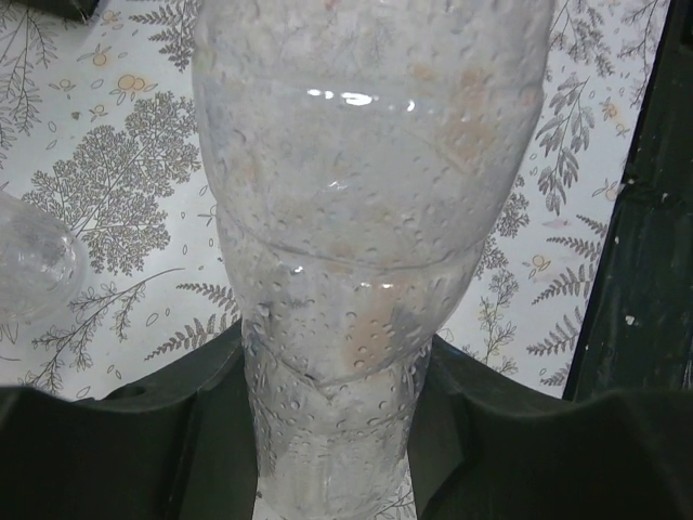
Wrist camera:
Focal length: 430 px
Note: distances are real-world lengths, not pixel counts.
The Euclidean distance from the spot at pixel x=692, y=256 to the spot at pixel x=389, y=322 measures 12.0 in.
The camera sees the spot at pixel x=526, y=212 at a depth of 10.7 in.
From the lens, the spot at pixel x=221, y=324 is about 9.5 in away.
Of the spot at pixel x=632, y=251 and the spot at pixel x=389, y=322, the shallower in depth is the spot at pixel x=389, y=322.
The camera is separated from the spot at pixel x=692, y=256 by 11.0 in.
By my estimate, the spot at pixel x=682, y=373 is 10.2 in from the camera.
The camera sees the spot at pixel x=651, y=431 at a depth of 1.3 in.
